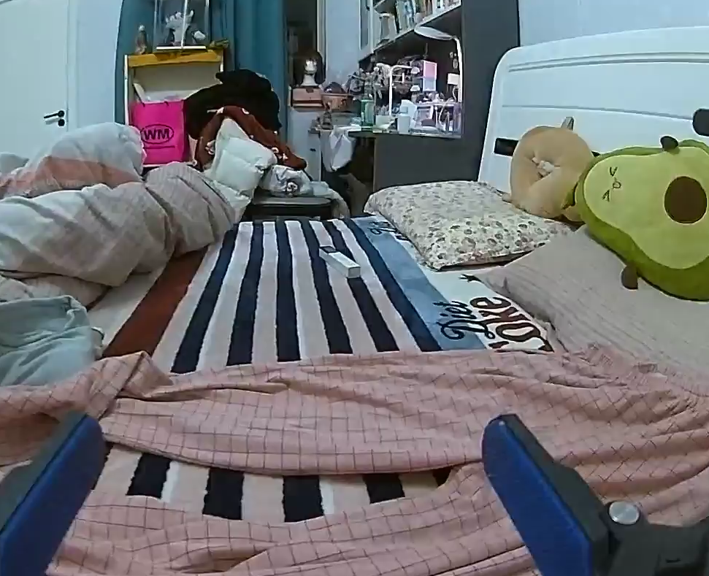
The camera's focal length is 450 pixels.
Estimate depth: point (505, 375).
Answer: 0.520 meters
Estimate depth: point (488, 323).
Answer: 0.704 meters
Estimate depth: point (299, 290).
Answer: 0.827 meters
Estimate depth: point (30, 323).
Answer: 0.428 meters
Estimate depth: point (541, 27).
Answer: 1.303 meters
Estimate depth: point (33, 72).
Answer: 2.276 meters
